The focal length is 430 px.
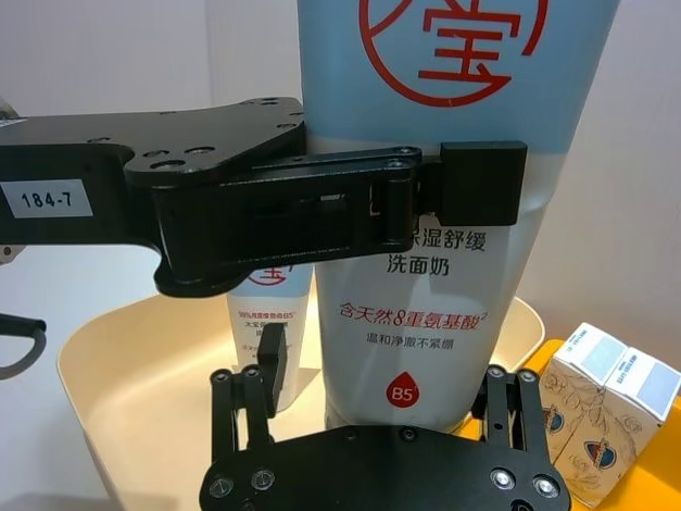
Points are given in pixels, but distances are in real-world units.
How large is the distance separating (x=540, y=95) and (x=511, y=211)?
0.078ft

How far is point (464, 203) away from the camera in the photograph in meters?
0.090

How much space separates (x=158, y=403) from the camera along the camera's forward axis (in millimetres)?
371

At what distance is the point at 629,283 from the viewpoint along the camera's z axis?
33.2 centimetres

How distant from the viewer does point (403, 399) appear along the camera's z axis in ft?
0.413

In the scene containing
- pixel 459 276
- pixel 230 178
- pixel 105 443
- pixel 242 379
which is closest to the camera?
pixel 230 178

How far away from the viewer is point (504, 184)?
0.087m

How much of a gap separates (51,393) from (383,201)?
1.324ft

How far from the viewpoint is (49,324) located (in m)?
0.455

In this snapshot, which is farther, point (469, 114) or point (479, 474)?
point (479, 474)

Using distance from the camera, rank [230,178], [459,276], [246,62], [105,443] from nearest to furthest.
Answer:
[230,178] → [459,276] → [105,443] → [246,62]

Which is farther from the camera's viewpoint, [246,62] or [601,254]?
[246,62]

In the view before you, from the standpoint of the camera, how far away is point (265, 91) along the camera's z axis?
586 mm

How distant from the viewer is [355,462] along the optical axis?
0.115m

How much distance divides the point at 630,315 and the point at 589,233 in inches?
2.88

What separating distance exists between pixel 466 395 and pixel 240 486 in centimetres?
7.0

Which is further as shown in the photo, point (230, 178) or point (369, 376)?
point (369, 376)

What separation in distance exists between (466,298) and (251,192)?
6.3 cm

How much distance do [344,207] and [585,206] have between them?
12.69 inches

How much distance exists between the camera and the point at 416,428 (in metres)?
0.124

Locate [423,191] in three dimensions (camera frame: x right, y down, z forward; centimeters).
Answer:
(1.8, -1.4, 9.2)

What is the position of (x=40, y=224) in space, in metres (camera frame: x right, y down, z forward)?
(-0.072, -0.008, 0.103)

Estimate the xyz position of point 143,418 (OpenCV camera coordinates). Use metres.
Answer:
(-0.165, 0.137, 0.358)
